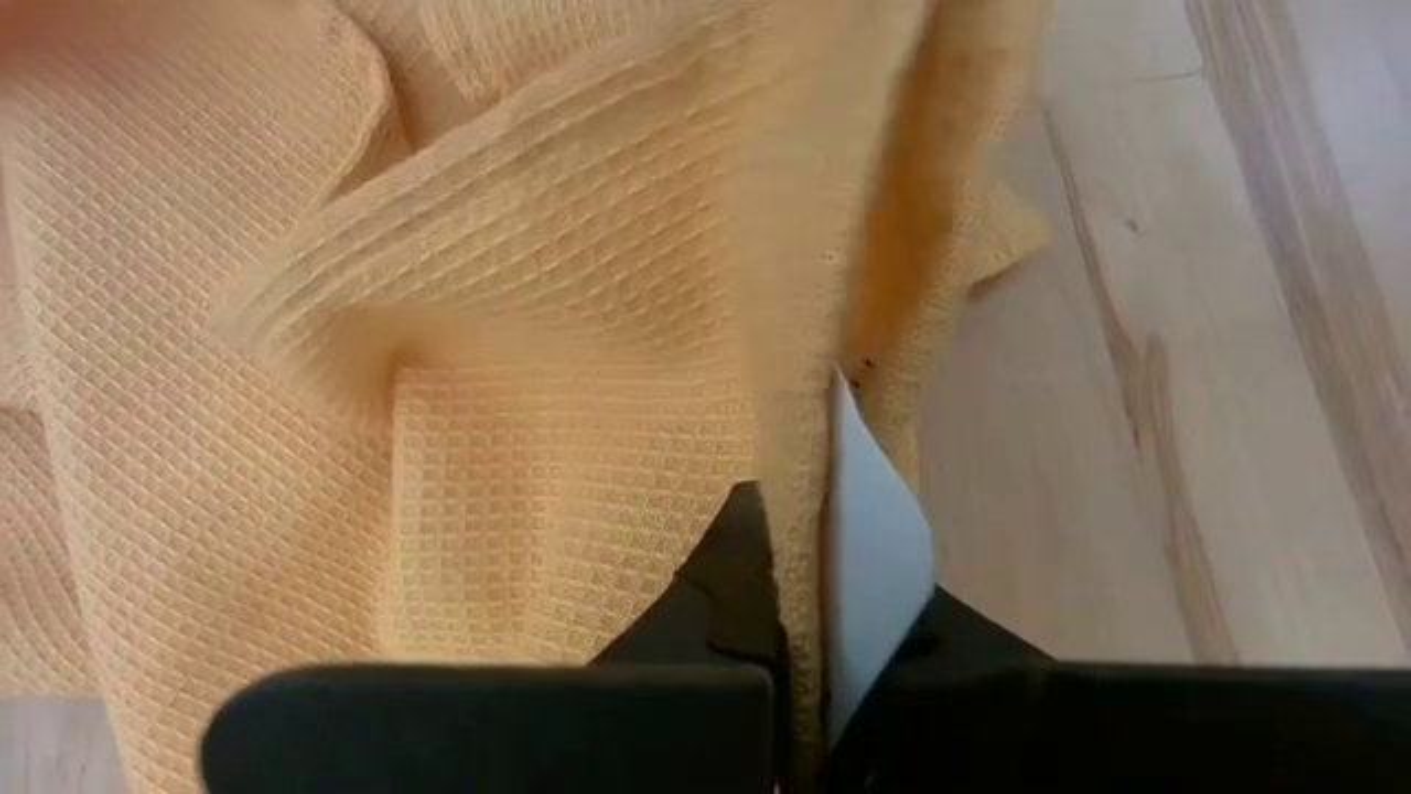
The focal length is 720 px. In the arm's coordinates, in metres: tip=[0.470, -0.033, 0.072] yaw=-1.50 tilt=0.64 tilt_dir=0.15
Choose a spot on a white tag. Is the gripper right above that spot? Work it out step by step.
White tag: pixel (878, 565)
Where the gripper would land: (769, 562)
Gap right in the image ≈ 0.009 m
Gap up in the image ≈ -0.008 m
Image right, in the arm's axes = (cos(yaw), sin(yaw)) = (cos(-1.50), sin(-1.50)) = (0.071, -0.997)
Image up, in the arm's axes = (-sin(yaw), cos(yaw)) = (0.997, 0.071)
Move = gap right * image right + gap up * image up = 0.009 * (0.071, -0.997) + (-0.008) * (0.997, 0.071) = (-0.007, -0.010) m
Target = tip + move = (0.470, -0.033) + (-0.007, -0.010) = (0.463, -0.043) m
Length of the move = sqrt((-0.007)^2 + (-0.010)^2) = 0.012 m
Lined up (within 0.02 m)? 0.012 < 0.02, so yes
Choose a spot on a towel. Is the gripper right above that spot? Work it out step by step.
Towel: pixel (464, 256)
Where the gripper would land: (769, 562)
Gap right in the image ≈ -0.052 m
Gap up in the image ≈ 0.047 m
Image right, in the arm's axes = (cos(yaw), sin(yaw)) = (cos(-1.50), sin(-1.50)) = (0.071, -0.997)
Image up, in the arm's axes = (-sin(yaw), cos(yaw)) = (0.997, 0.071)
Move = gap right * image right + gap up * image up = -0.052 * (0.071, -0.997) + 0.047 * (0.997, 0.071) = (0.043, 0.055) m
Target = tip + move = (0.470, -0.033) + (0.043, 0.055) = (0.513, 0.022) m
Length of the move = sqrt(0.043^2 + 0.055^2) = 0.070 m
Lined up (within 0.02 m)? 0.070 >= 0.02, so no
